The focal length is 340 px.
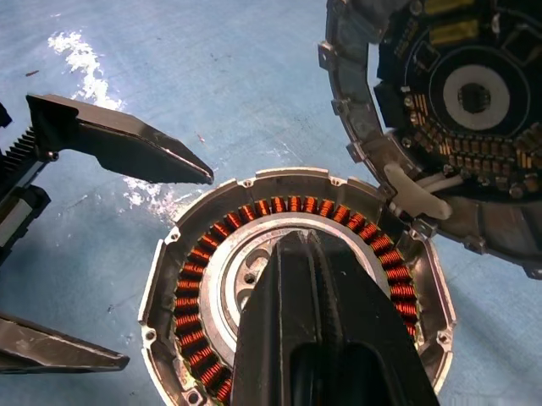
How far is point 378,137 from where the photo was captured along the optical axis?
0.358ft

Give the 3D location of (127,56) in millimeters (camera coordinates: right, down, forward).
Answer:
(-109, -116, 259)

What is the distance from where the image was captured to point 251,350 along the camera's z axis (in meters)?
0.06

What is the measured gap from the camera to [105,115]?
0.407 ft

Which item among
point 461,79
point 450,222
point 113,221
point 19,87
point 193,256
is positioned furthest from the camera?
point 19,87

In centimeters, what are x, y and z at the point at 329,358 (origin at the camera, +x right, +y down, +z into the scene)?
(1.1, 2.7, 5.9)

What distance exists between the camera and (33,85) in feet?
0.81

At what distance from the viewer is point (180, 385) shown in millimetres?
100

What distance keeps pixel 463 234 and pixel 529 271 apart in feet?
0.06

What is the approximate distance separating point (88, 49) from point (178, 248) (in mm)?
235

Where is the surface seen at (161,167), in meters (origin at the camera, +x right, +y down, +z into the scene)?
(-0.040, -0.014, 0.127)

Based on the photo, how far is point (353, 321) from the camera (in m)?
0.06

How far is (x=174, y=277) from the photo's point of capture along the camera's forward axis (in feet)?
0.40

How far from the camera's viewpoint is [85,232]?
166mm

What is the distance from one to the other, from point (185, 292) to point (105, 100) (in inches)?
6.78

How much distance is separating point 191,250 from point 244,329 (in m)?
0.06

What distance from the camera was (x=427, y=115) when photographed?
0.305 ft

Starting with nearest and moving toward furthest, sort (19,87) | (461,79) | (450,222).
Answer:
(461,79)
(450,222)
(19,87)

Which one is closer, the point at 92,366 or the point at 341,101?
the point at 92,366

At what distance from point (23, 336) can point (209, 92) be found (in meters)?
0.17

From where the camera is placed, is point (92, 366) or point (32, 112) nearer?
point (92, 366)

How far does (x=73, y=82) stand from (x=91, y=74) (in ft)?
0.05

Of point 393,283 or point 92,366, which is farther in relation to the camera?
point 393,283
